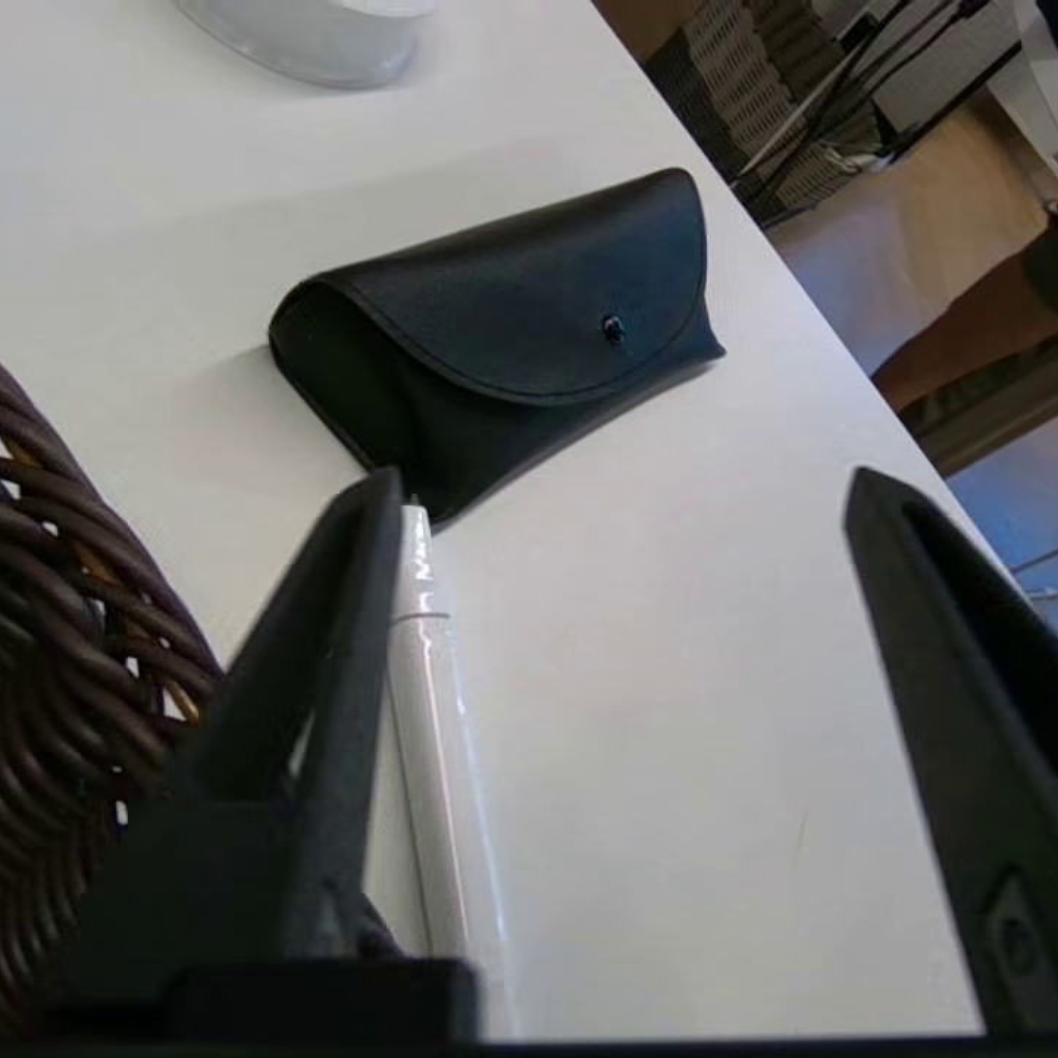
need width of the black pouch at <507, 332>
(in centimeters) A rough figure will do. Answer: roughly 7 centimeters
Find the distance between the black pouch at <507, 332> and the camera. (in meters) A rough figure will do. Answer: roughly 0.28 meters
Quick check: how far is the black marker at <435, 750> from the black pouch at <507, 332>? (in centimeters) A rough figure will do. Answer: roughly 12 centimeters
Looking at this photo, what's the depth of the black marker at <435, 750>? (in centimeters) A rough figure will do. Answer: roughly 24 centimeters
